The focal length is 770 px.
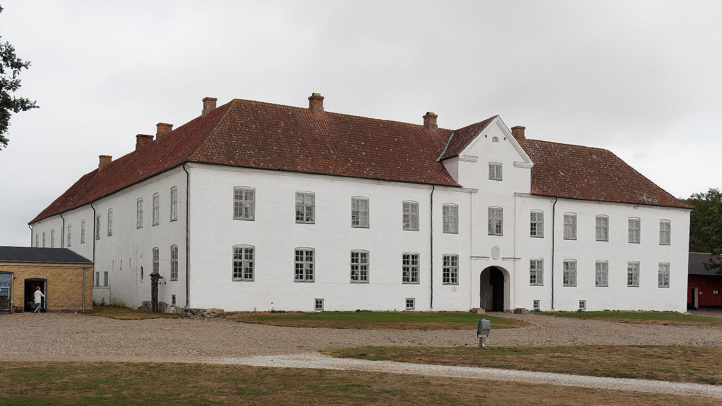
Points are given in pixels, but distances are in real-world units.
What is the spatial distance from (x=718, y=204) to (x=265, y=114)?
123 feet

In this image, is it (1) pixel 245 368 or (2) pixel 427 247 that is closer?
(1) pixel 245 368

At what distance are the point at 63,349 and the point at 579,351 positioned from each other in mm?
13912

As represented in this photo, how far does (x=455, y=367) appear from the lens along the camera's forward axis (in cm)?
1731

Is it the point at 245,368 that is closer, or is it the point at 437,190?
the point at 245,368

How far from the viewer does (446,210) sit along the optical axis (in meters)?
39.2

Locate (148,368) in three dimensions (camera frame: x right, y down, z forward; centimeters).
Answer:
(-444, 345, 1608)

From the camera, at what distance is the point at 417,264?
3809 cm

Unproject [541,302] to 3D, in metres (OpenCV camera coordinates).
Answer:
(9.75, 5.36, 41.56)

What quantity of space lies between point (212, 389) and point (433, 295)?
25.4 m

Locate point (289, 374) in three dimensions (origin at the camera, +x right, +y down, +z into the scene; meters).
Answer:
(-1.42, 3.45, 15.41)

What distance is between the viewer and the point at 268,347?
21.1 metres

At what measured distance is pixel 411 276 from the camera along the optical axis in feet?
124

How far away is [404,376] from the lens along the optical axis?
1548cm

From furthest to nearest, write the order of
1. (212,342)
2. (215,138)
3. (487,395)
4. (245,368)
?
1. (215,138)
2. (212,342)
3. (245,368)
4. (487,395)

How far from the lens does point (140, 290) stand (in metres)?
37.7

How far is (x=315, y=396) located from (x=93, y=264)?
2865 cm

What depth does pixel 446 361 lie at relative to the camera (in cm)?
1812

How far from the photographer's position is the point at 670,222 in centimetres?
4609

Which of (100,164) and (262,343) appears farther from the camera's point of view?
(100,164)

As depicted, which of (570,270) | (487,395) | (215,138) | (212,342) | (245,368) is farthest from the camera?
(570,270)

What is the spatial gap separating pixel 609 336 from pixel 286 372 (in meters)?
15.9

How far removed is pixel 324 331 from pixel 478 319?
9666 millimetres
